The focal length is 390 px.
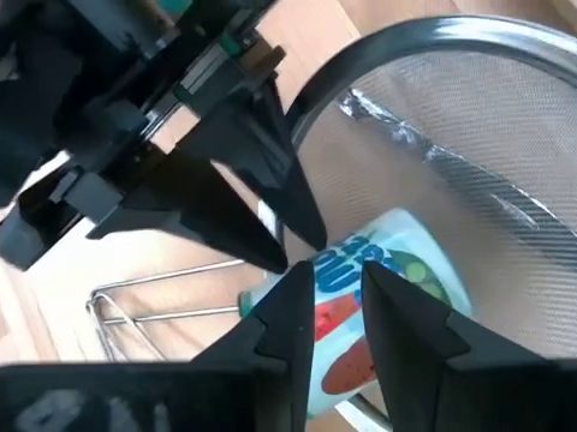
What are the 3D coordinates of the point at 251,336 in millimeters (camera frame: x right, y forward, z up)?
(-6, 63, -20)

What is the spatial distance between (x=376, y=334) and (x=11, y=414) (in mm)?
76

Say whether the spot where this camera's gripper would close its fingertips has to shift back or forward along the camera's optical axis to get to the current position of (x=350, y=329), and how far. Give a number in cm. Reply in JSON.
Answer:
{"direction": "forward", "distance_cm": 3.5}

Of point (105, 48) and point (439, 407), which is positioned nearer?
point (439, 407)

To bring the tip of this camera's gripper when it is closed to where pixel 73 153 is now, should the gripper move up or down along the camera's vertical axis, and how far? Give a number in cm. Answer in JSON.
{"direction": "up", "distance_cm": 4.0}

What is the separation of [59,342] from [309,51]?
0.959 feet

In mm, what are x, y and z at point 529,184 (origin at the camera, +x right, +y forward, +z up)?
(112, 176, 15)

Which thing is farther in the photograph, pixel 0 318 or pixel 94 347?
pixel 0 318

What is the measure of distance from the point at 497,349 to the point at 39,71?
0.122 m

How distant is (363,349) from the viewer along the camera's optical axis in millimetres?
146

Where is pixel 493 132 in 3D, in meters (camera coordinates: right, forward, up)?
(0.096, 0.179, 0.039)

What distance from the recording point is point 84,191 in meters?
0.141

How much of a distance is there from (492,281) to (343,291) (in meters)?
0.087

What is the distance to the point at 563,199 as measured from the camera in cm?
16.8

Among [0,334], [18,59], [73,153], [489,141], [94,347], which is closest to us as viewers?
[18,59]

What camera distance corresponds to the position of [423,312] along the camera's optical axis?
73mm

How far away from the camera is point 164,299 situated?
0.271 m

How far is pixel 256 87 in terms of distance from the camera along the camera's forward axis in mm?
128

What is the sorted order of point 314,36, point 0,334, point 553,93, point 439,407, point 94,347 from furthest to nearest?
point 0,334
point 94,347
point 314,36
point 553,93
point 439,407

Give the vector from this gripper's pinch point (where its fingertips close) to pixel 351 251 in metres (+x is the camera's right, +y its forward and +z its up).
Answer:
(0.011, 0.049, 0.004)

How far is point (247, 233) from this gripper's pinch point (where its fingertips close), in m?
0.067

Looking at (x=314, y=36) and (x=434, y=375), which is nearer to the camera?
(x=434, y=375)

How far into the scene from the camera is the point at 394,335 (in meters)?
0.081

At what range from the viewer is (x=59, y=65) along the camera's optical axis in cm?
10.8

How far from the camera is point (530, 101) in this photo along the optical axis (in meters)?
0.166

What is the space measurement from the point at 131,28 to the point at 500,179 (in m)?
0.166

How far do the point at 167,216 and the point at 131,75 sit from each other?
0.171 ft
